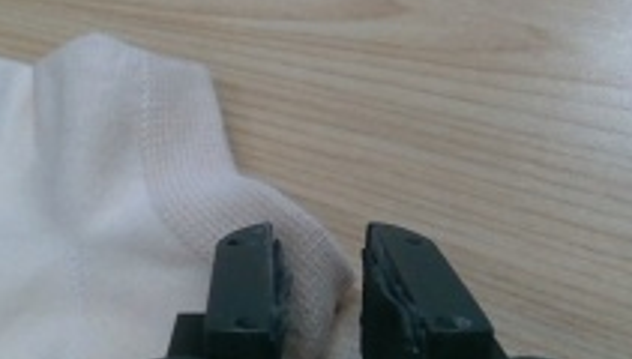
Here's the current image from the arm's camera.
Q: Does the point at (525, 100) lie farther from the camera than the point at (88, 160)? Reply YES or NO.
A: YES
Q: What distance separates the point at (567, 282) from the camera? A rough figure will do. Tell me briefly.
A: Somewhere near 115 millimeters.
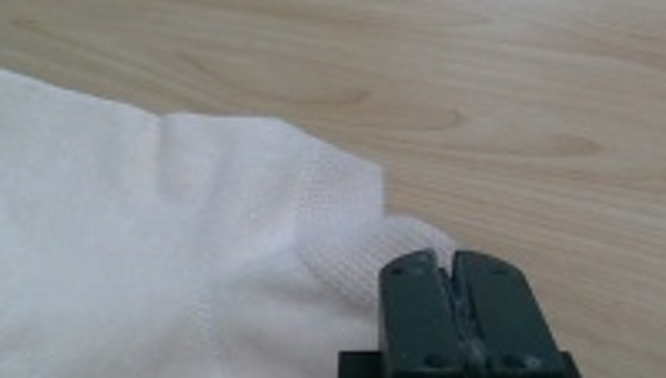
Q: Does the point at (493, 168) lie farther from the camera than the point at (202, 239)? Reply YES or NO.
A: YES
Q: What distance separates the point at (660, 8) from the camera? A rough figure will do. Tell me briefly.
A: Somewhere near 293 millimeters.
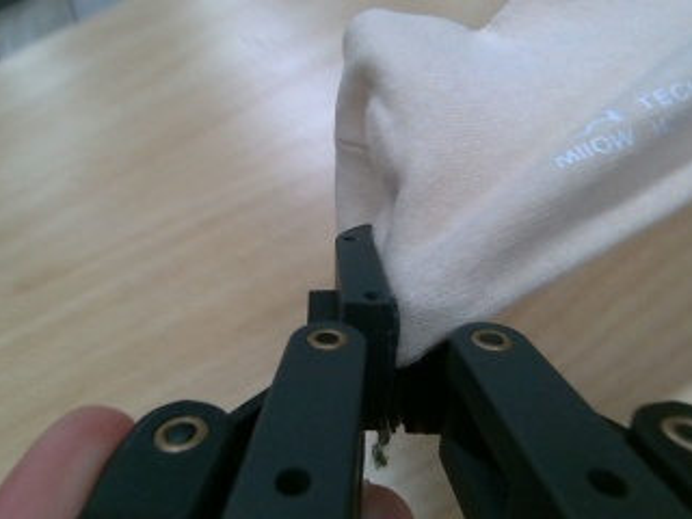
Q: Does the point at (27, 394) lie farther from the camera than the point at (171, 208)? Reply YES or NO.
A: NO
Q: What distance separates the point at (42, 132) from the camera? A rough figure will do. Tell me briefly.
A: Somewhere near 253 millimeters.
